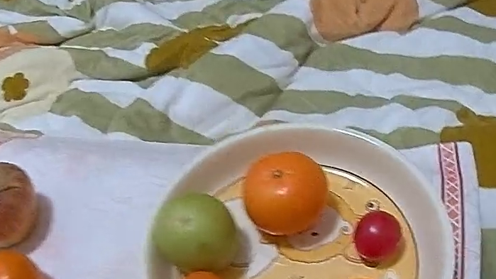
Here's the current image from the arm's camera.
### Could a parallel gripper set to 2.9 cm close around the green apple at 196,234? Return a boolean.
False

### What gripper opening do I need for the orange at 287,186, in centimetres?
5.5 cm.

### Can you see whether the cream plate or the orange at 287,186 is farther from the camera?
The cream plate.

